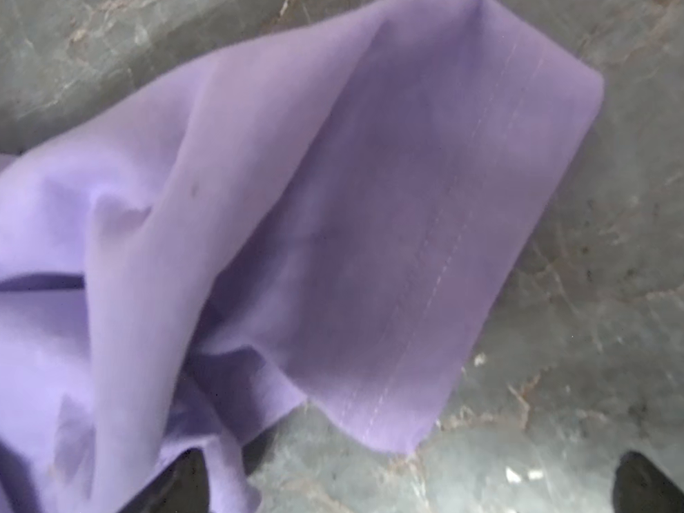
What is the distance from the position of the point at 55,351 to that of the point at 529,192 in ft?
0.43

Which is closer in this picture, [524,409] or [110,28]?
[524,409]

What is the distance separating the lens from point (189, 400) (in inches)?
5.16

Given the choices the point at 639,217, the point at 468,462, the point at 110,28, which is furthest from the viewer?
the point at 110,28

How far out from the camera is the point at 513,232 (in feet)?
0.36

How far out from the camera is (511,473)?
0.12m

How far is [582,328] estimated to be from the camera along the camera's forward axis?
106mm

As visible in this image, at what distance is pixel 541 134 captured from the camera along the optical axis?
104mm

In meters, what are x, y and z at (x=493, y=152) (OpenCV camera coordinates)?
(0.037, -0.024, 0.109)

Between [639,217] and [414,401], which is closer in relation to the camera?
[639,217]

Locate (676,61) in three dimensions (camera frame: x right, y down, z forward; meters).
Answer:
(0.076, -0.042, 0.092)

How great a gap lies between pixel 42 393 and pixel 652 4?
0.603 feet

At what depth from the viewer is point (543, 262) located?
0.355 feet

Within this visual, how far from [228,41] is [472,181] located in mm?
82

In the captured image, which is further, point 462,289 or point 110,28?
point 110,28

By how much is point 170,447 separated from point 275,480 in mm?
33

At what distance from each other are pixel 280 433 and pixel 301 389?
0.82 inches

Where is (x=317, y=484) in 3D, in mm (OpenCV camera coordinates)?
(-5, 58, 138)

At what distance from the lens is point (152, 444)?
4.64 inches

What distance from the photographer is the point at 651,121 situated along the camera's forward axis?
96 millimetres

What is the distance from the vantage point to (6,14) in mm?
170

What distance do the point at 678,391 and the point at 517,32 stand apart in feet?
0.29

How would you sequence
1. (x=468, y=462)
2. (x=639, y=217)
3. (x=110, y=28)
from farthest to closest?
1. (x=110, y=28)
2. (x=468, y=462)
3. (x=639, y=217)
